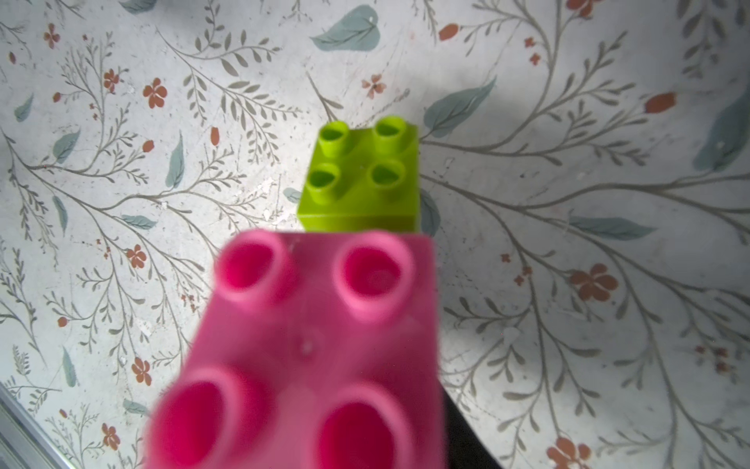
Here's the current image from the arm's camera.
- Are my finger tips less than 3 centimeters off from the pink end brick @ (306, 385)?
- Nope
